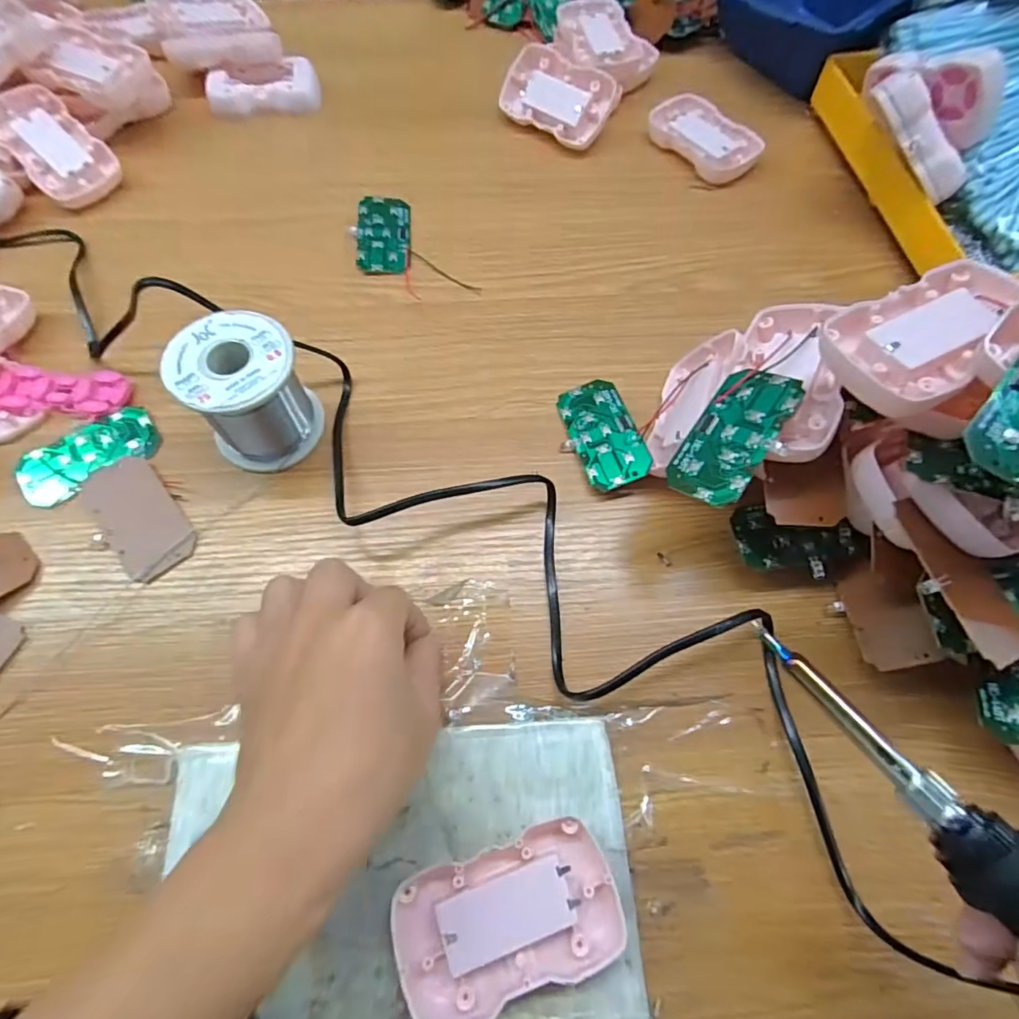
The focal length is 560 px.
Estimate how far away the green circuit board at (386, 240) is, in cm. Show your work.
Opposite edges: (382, 197), (382, 275)
Actual span ≈ 5.6 cm
Span in the image = 275 - 197 = 78 px
Distance = focal length * actual span / span in the image = 560 * 5.6 / 78 = 40.2 cm
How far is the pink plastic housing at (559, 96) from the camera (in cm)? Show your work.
Opposite edges: (507, 71), (607, 120)
Actual span ≈ 8.9 cm
Span in the image = sqrt((607 - 507)^2 + (120 - 71)^2) = 111 px
Distance = focal length * actual span / span in the image = 560 * 8.9 / 111 = 44.9 cm
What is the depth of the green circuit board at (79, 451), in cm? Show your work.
Opposite edges: (19, 490), (155, 423)
Actual span ≈ 8.7 cm
Span in the image = sqrt((155 - 19)^2 + (490 - 423)^2) = 152 px
Distance = focal length * actual span / span in the image = 560 * 8.7 / 152 = 32.1 cm
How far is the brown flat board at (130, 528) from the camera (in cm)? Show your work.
Opposite edges: (104, 468), (170, 570)
Actual span ≈ 6.7 cm
Span in the image = sqrt((170 - 104)^2 + (570 - 468)^2) = 121 px
Distance = focal length * actual span / span in the image = 560 * 6.7 / 121 = 31.0 cm
